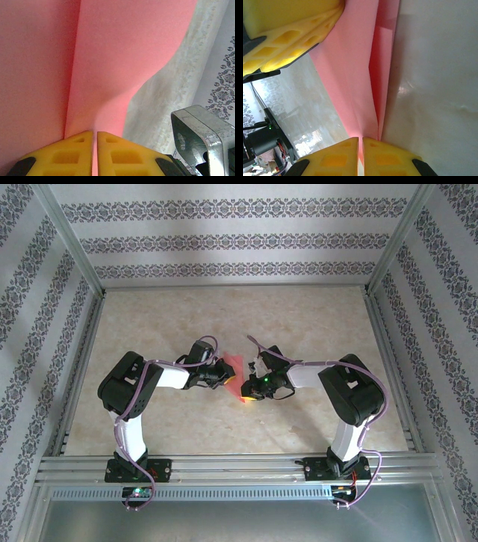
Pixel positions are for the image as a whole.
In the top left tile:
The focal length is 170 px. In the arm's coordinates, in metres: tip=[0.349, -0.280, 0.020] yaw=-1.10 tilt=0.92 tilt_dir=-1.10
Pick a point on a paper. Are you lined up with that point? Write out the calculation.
Paper: at (132, 35)
Going straight down, the gripper lands at: (86, 134)
Gap right in the picture ≈ 0.039 m
Gap up in the picture ≈ 0.050 m
Picture right, in the arm's axes = (cos(yaw), sin(yaw)) = (cos(-1.10), sin(-1.10)) = (0.454, -0.891)
Picture up, in the arm's axes = (-sin(yaw), cos(yaw)) = (0.891, 0.454)
Move = gap right × picture right + gap up × picture up = 0.039 × (0.454, -0.891) + 0.050 × (0.891, 0.454) = (0.062, -0.012) m
New position = tip + move = (0.349, -0.280) + (0.062, -0.012) = (0.411, -0.292) m
Distance to move = √(0.062² + (-0.012)²) = 0.063 m
Lined up (within 0.02 m)? 0.063 ≥ 0.02, so no
